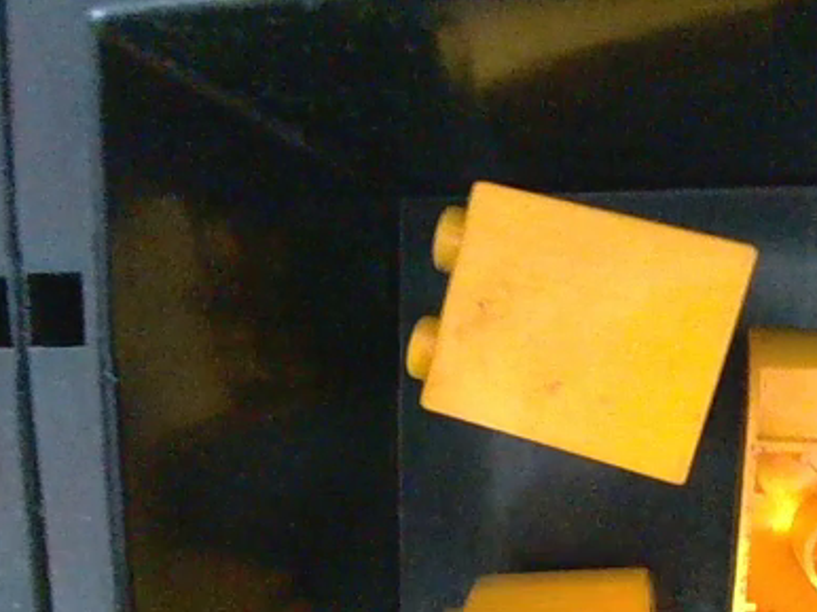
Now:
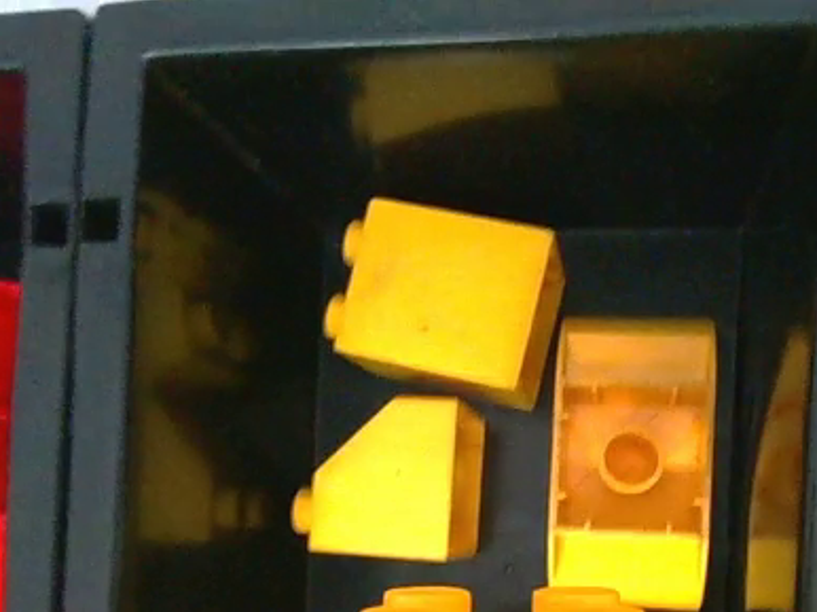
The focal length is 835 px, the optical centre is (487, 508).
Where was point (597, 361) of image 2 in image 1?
[806, 412]
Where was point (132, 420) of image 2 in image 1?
out of view
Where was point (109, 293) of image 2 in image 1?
[82, 428]
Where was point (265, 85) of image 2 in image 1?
[303, 46]
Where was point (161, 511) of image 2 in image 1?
out of view
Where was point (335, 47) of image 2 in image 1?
out of view
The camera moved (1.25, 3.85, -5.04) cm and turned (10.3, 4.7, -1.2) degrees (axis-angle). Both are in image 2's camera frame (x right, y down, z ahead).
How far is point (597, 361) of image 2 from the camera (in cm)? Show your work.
Same point in image 1: (806, 412)
Lens distortion: small
With the camera's turn undone = (806, 412) rotated by (-10.3, -4.7, 1.2) degrees = (729, 569)
Shift in y = 569 - 361 = 208 px
Pixels from centre = 569 - 508 = 61 px
Depth = (focal length · move down - pixels from centre · move ahead) / shift = (835 · 3.85 - 61 · (-5.04)) / 208 = (3214.75 - (-307.44)) / 208 = 3522.19 / 208 = 16.9 cm
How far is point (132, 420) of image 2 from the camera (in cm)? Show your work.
Same point in image 1: out of view, so can't triangulate
Depth by eye ≈ 12.9 cm
